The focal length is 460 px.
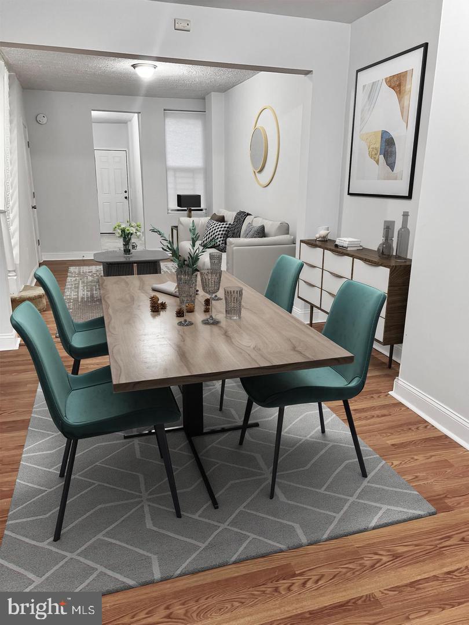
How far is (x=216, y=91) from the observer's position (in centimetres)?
769

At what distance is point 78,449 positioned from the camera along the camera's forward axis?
8.04 ft

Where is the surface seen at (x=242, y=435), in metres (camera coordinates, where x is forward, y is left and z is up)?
(2.46, -0.04, -0.66)

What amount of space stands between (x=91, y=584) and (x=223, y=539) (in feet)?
1.67

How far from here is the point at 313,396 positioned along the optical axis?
207cm

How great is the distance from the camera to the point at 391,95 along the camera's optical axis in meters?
3.55

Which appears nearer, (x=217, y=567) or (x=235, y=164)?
(x=217, y=567)

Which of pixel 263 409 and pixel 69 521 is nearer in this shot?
pixel 69 521

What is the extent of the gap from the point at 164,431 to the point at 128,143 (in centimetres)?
1009

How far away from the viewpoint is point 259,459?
237cm

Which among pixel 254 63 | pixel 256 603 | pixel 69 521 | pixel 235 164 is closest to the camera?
pixel 256 603

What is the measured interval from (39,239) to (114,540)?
23.4ft

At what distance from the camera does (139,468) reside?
229 centimetres

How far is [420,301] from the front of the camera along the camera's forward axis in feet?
9.05

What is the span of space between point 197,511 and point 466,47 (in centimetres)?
257

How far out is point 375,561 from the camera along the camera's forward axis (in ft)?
5.70

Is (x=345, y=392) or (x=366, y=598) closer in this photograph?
(x=366, y=598)

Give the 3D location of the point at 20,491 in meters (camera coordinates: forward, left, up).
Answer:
(2.11, 0.98, -0.82)

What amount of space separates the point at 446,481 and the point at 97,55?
372 centimetres

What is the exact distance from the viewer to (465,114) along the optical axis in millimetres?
2346

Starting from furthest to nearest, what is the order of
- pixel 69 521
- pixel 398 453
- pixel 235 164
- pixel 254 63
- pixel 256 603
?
pixel 235 164
pixel 254 63
pixel 398 453
pixel 69 521
pixel 256 603

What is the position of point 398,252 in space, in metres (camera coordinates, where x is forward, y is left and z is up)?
(3.51, -1.25, 0.46)

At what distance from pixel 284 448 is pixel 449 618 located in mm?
1090
